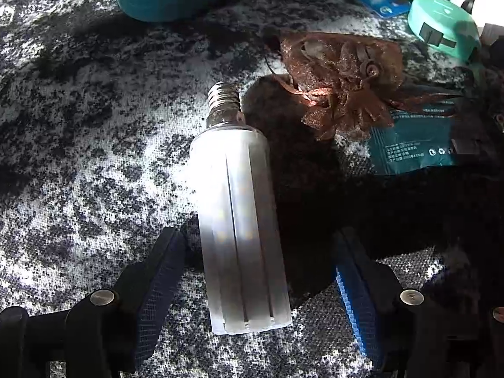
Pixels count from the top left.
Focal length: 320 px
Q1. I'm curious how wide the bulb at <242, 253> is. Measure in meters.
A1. Something like 0.025 meters.

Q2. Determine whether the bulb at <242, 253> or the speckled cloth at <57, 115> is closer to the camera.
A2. It's the bulb.

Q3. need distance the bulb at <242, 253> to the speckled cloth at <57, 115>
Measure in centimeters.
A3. Approximately 11.1 centimeters.

